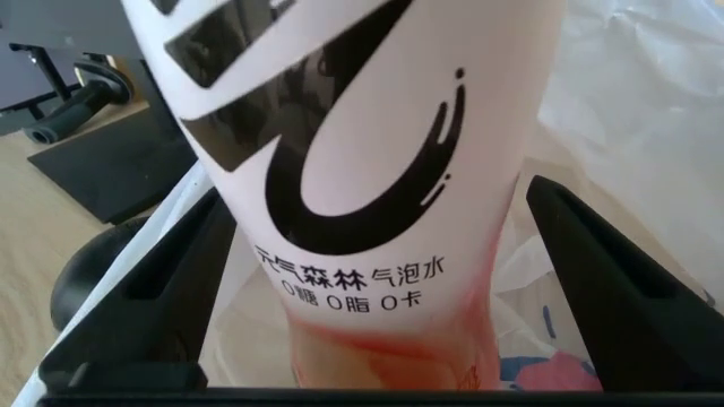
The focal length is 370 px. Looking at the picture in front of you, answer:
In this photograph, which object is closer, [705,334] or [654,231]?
[705,334]

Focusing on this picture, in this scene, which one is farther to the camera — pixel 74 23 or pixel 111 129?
pixel 111 129

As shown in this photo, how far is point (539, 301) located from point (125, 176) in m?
0.342

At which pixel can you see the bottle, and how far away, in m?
(373, 170), 0.052 m

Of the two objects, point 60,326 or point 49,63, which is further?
point 49,63

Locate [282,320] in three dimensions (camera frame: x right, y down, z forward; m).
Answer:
(-0.033, 0.051, 0.162)

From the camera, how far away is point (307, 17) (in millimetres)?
40

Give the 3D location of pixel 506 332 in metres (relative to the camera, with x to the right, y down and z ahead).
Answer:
(0.065, 0.057, 0.163)

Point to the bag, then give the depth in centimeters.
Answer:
[645,124], 13.1 centimeters

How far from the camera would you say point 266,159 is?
53mm

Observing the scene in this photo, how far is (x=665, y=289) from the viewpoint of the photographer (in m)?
0.075

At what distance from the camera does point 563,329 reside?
159mm

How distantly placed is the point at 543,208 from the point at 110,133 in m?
0.469

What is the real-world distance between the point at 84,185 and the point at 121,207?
0.248 feet

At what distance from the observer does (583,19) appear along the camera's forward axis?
12.4 cm

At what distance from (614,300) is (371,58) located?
2.90 inches

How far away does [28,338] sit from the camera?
0.204m

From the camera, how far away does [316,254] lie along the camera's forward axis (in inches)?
2.47

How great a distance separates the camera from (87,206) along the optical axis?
0.307 meters
